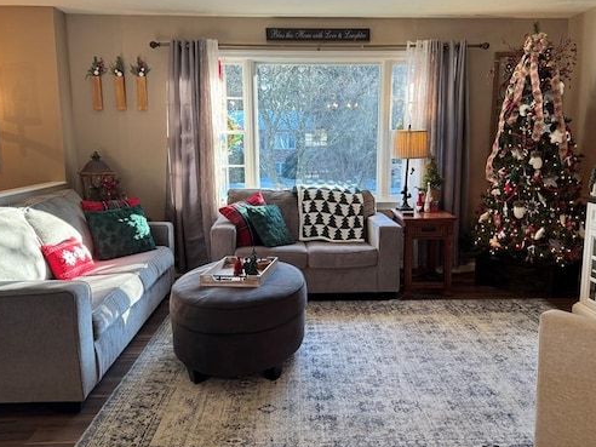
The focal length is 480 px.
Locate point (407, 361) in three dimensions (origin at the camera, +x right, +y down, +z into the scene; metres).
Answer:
(0.66, 0.83, 2.82)

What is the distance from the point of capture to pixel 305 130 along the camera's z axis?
4627mm

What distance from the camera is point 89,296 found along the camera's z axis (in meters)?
2.37

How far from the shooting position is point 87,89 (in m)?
4.49

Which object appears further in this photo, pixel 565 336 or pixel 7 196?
pixel 7 196

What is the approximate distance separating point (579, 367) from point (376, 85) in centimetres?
347

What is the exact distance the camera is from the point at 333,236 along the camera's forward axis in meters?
4.18

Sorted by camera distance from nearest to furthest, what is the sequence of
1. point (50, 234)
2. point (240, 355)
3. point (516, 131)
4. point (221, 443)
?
point (221, 443) < point (240, 355) < point (50, 234) < point (516, 131)

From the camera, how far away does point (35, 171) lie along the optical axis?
436 cm

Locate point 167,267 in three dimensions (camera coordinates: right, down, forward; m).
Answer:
(-1.03, 0.35, 3.81)

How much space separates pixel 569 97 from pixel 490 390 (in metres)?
3.32

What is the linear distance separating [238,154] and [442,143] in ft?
6.47

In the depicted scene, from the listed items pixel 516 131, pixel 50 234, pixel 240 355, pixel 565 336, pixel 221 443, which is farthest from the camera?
pixel 516 131

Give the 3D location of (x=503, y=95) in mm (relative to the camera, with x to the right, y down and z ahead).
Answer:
(1965, -1227, 4490)

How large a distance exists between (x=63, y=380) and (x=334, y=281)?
2141mm

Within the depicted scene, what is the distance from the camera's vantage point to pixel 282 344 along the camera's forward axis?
2.61 metres

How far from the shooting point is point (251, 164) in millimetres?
4672

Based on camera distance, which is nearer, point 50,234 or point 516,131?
point 50,234

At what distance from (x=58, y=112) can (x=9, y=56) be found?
60 centimetres

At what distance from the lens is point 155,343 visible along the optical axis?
314cm

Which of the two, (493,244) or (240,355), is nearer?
(240,355)

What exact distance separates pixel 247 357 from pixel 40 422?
101 cm

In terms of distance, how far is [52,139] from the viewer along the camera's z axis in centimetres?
432
